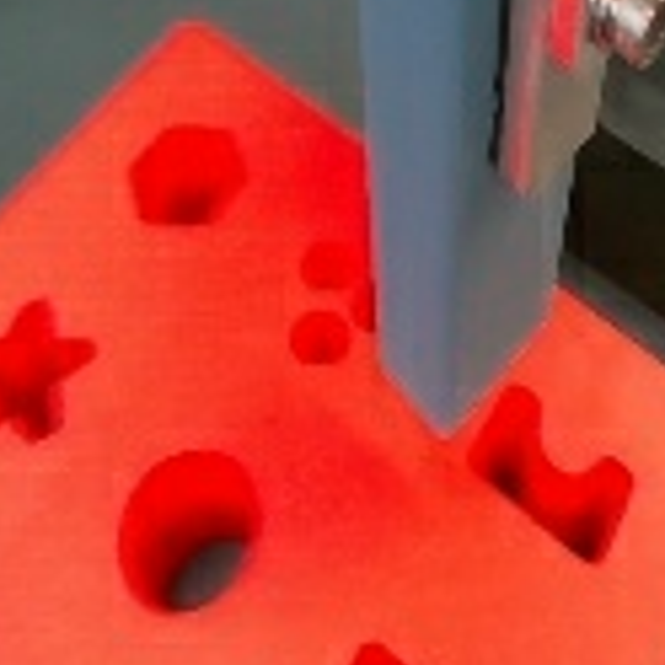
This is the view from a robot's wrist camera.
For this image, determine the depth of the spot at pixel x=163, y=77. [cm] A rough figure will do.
31
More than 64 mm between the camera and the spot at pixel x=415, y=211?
yes
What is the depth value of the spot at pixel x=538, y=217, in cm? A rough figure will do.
17
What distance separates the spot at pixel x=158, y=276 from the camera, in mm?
271
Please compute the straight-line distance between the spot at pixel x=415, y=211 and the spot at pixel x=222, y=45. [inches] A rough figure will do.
7
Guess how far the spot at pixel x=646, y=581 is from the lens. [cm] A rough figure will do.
22
